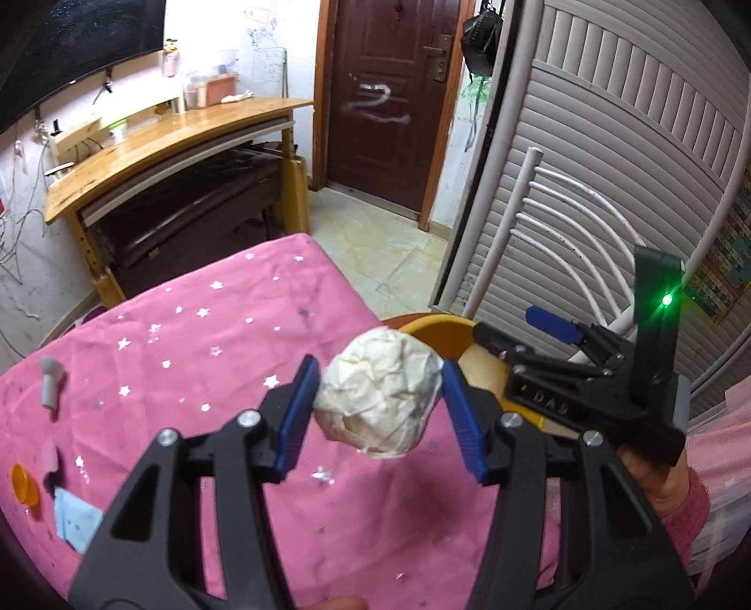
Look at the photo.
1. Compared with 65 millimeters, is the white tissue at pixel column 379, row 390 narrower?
yep
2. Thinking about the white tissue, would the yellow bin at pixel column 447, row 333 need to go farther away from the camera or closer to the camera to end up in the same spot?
closer
